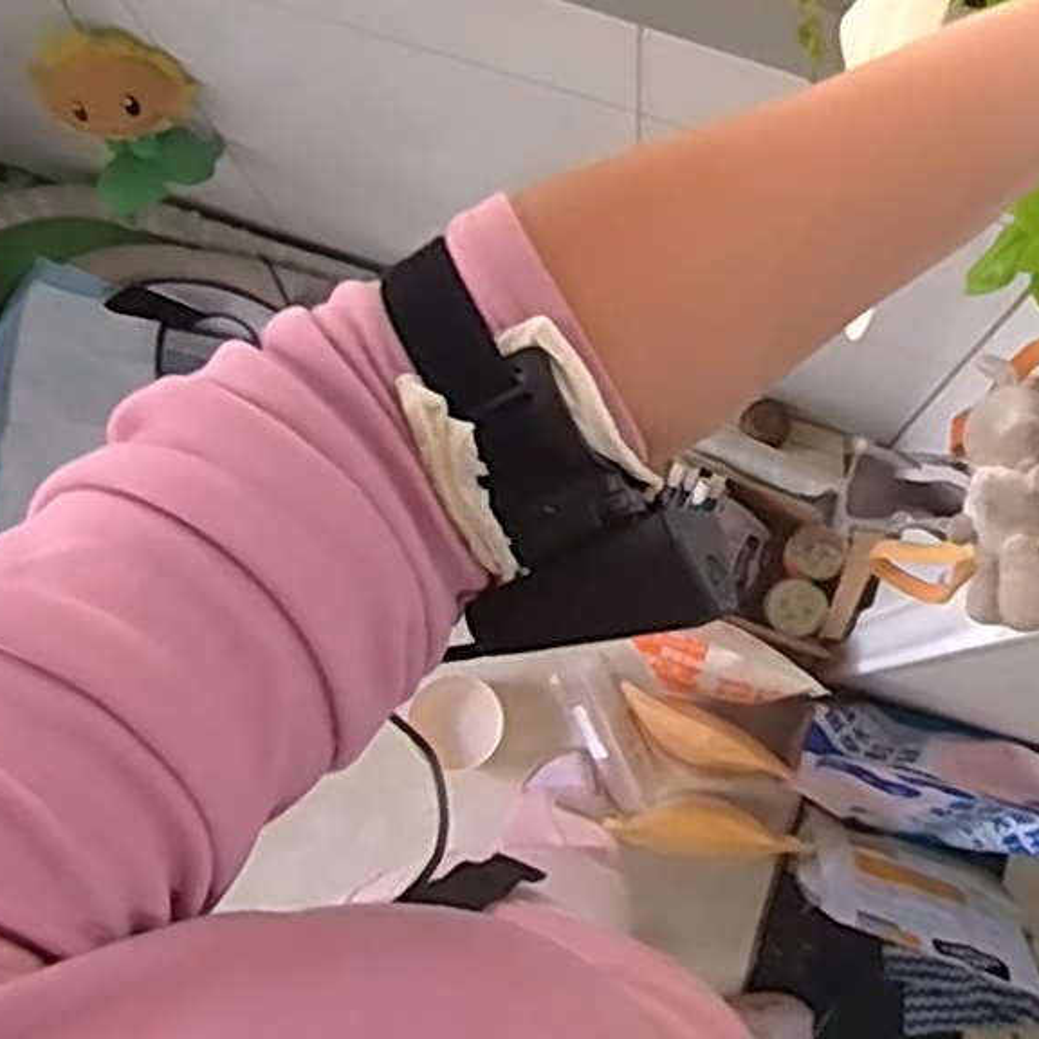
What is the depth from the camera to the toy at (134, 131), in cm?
108.0
